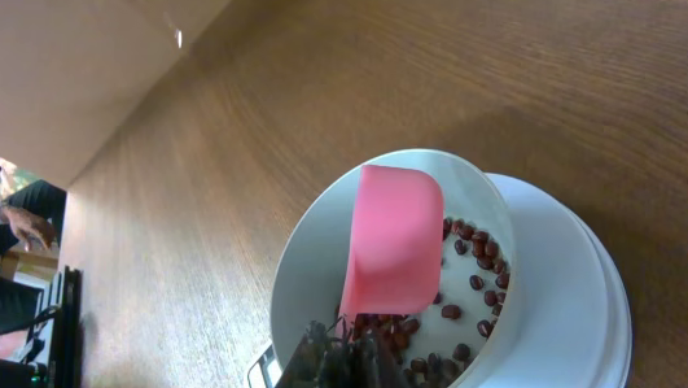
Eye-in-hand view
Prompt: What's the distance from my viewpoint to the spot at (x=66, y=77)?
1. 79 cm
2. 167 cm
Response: 1. 79 cm

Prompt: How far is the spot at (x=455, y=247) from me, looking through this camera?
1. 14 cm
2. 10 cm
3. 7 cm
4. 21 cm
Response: 4. 21 cm

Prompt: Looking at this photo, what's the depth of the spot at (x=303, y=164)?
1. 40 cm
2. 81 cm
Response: 1. 40 cm

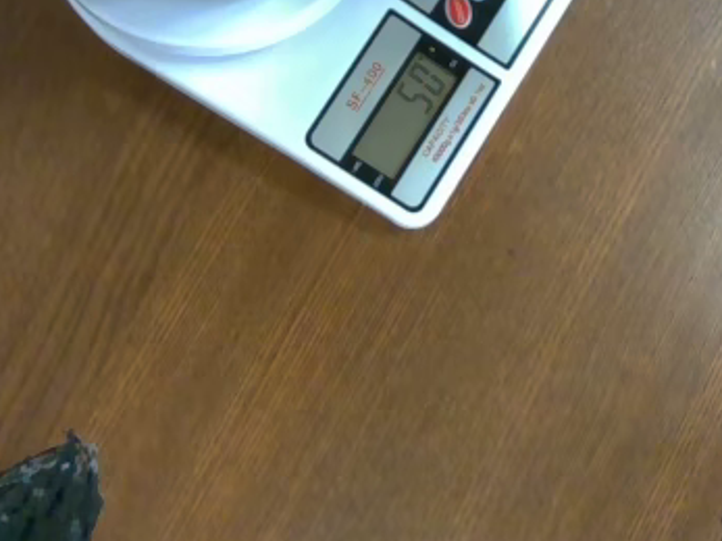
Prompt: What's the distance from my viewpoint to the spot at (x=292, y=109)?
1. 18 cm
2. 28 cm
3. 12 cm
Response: 2. 28 cm

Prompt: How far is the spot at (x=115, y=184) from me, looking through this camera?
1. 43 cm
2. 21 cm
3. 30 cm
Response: 3. 30 cm

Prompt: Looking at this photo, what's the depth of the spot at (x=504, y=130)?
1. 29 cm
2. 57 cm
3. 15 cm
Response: 1. 29 cm

